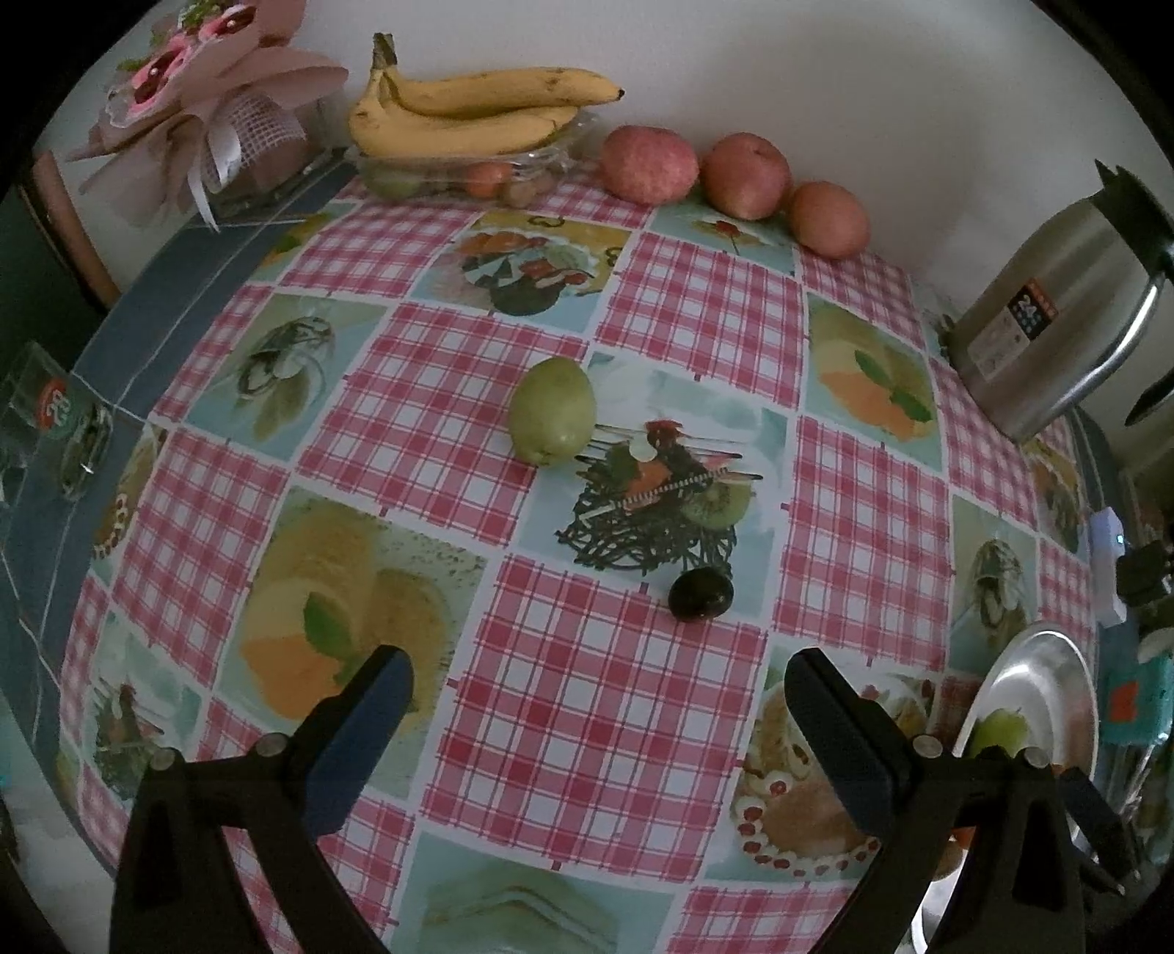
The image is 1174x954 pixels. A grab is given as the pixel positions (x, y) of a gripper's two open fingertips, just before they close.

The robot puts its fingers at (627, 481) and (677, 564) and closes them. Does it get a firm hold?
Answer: No

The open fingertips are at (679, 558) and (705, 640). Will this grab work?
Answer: Yes

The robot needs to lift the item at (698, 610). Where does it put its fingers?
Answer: [[669, 555], [718, 643]]

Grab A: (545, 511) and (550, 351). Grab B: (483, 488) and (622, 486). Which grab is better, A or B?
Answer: A

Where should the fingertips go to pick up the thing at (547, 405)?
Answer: [[488, 424], [615, 423]]

